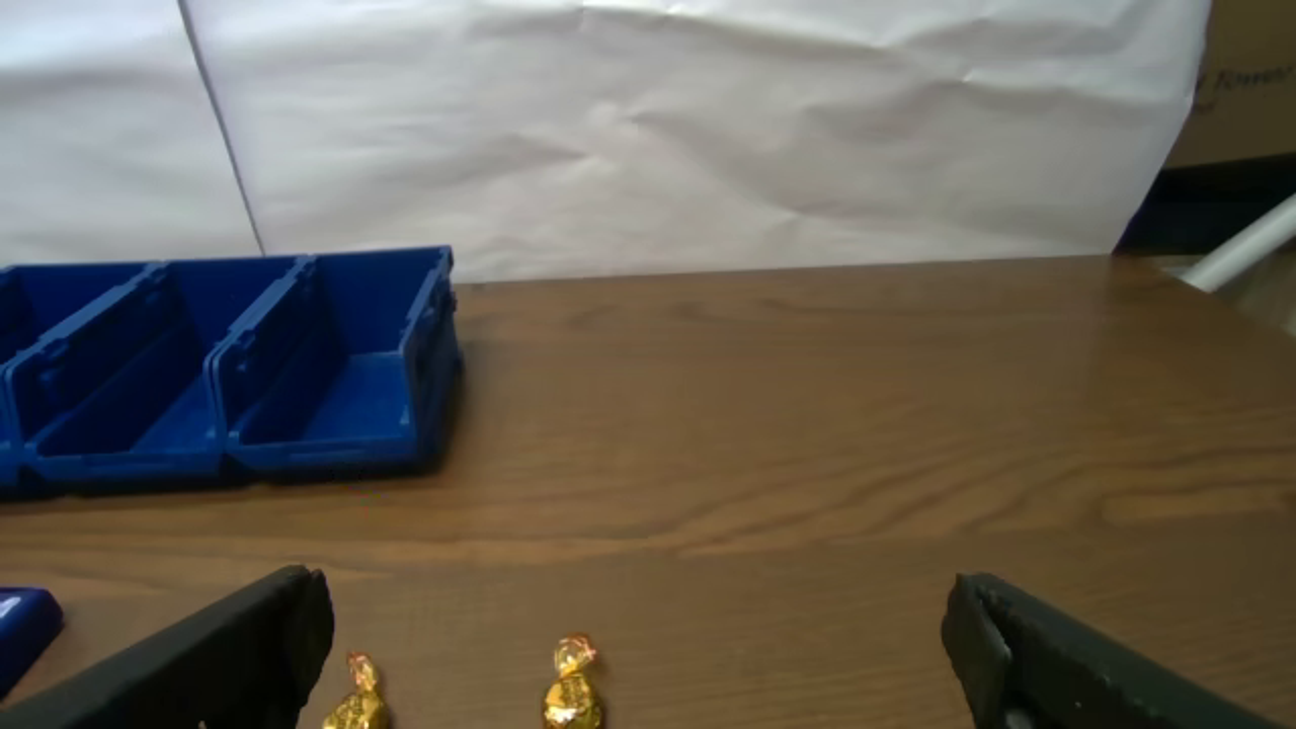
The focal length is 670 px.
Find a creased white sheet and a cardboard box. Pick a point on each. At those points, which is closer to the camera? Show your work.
Creased white sheet: pixel (600, 134), depth ~ 54.9 cm
Cardboard box: pixel (1240, 128), depth ~ 61.9 cm
Compare the depths: 54.9 < 61.9
Closer: creased white sheet
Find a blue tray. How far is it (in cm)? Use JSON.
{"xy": [335, 365], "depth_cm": 47.1}
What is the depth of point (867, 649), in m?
0.28
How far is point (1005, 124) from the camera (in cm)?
57.4
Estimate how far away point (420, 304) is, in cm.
38.5
